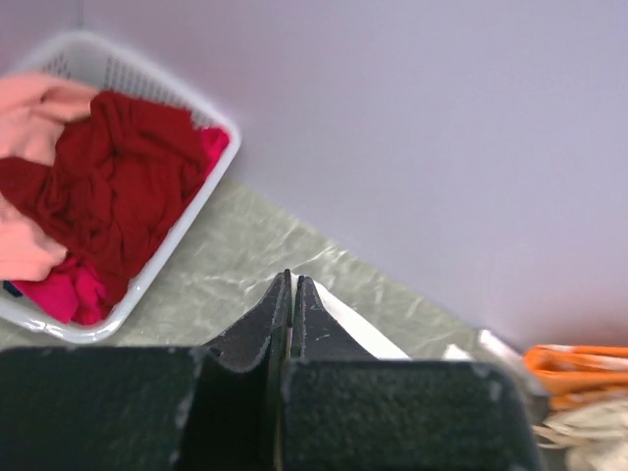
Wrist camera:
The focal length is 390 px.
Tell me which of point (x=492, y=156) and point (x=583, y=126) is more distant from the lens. point (x=492, y=156)
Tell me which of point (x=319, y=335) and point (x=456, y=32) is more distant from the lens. point (x=456, y=32)
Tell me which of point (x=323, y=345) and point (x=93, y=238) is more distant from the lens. point (x=93, y=238)
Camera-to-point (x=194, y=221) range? 592 mm
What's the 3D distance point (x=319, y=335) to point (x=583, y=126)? 410 mm
